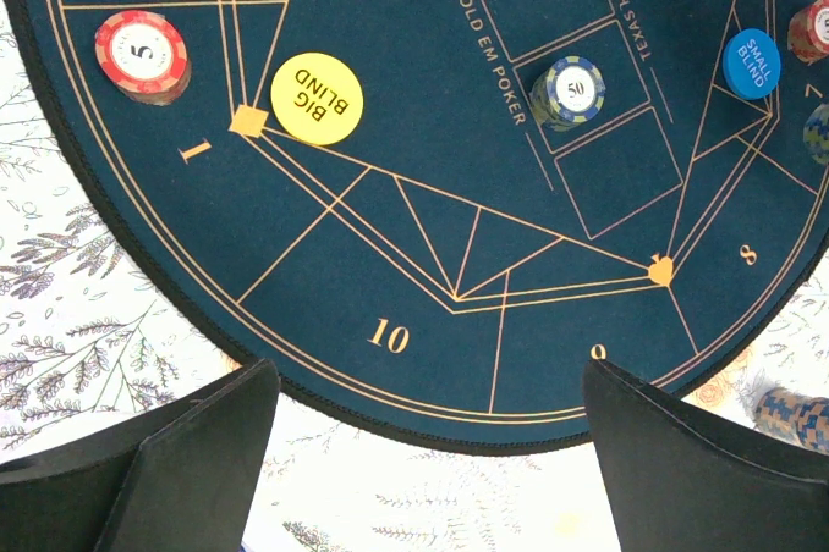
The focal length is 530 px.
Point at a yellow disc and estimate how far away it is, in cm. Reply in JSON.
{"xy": [317, 88], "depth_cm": 29.3}
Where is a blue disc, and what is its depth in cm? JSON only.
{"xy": [752, 61], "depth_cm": 38.4}
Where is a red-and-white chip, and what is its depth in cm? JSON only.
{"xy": [141, 45], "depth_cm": 25.7}
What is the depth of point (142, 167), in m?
0.27
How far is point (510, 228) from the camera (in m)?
0.34
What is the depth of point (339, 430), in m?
0.32
